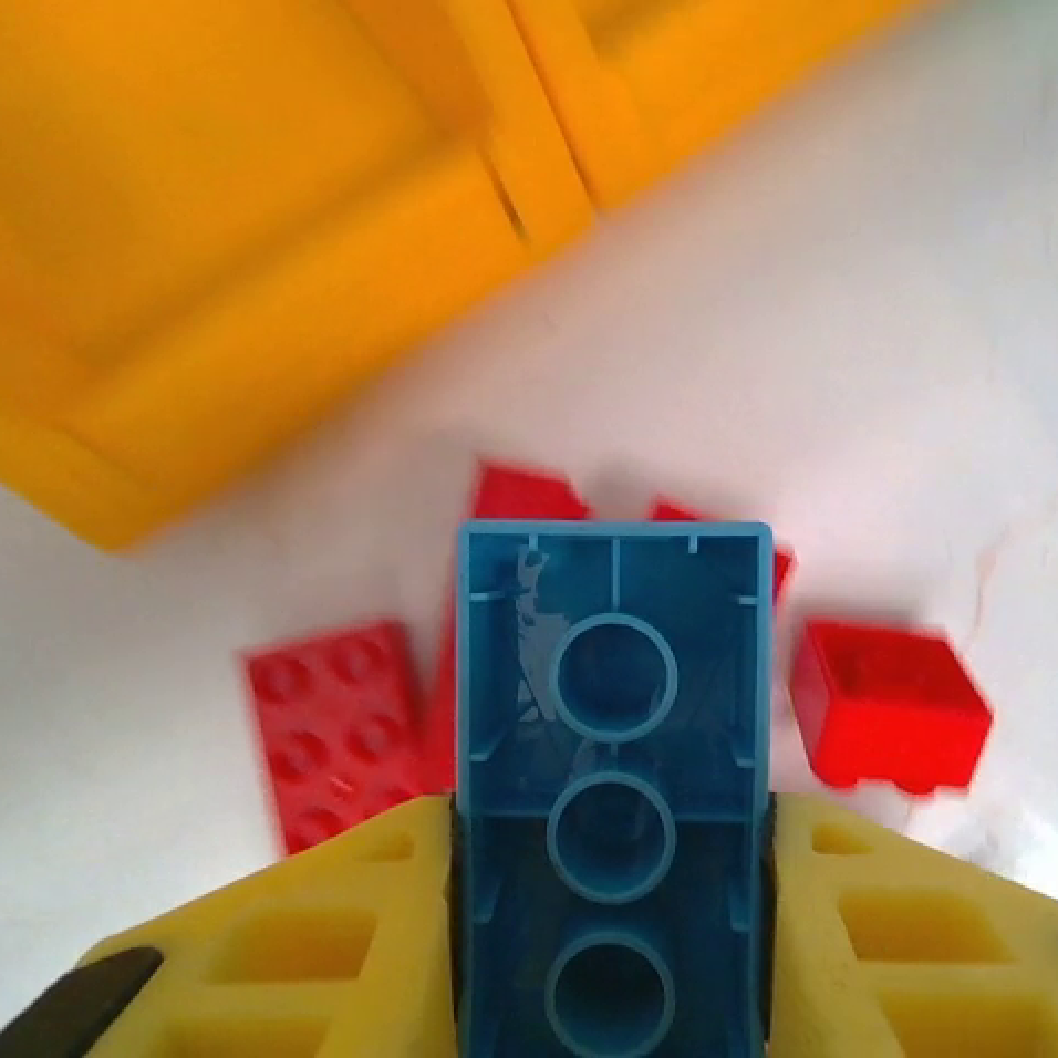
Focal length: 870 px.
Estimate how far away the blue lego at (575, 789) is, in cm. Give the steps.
Real size ≈ 3.0 cm
Edges: (459, 789), (766, 789)
Size in pixels = 766 - 459 = 307 px
Depth = focal length * real size / size in pixels = 870 * 3.0 / 307 = 8.5 cm
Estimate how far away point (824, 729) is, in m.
0.17
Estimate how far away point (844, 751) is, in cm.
16.9
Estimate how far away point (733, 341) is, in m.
0.21
